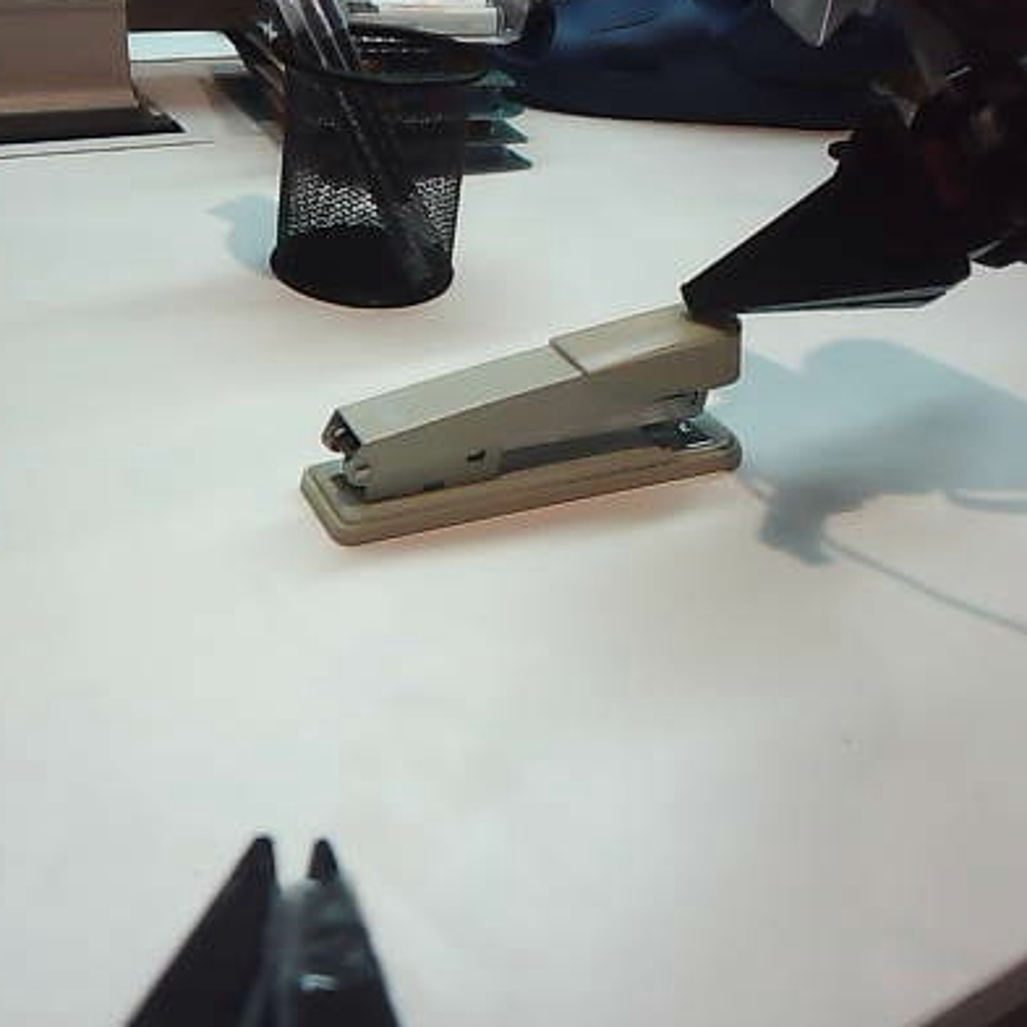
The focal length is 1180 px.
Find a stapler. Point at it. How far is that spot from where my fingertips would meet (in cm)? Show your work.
Where the fingertips would meet: pixel (288, 883), depth ≈ 9.5 cm
Stapler: pixel (599, 411), depth ≈ 39.1 cm
Ahead = object depth − fingertip depth = 39.1 − 9.5 = 29.6 cm
Right of the fingertips ≈ 7.4 cm
Down from the fingertips ≈ -3.7 cm
Total distance = √(ahead² + right² + down²) = √(29.6² + 7.4² + (-3.7)²) = 30.7 cm
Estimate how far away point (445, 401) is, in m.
0.376
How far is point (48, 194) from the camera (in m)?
0.581
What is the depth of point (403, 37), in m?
0.533
